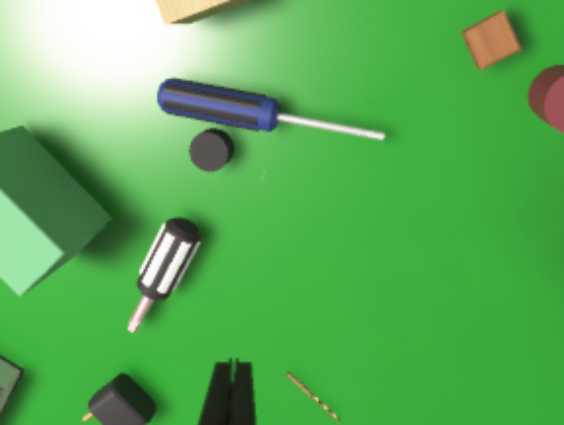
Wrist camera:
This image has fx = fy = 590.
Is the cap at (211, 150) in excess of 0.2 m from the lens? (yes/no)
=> Yes
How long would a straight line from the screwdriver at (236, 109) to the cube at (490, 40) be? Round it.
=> Approximately 0.14 m
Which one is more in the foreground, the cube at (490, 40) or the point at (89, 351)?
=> The cube at (490, 40)
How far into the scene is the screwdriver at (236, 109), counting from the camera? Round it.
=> Approximately 0.33 m
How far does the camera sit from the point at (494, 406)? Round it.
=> Approximately 0.38 m
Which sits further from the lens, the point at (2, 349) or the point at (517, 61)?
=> The point at (2, 349)
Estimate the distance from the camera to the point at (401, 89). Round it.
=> Approximately 0.33 m
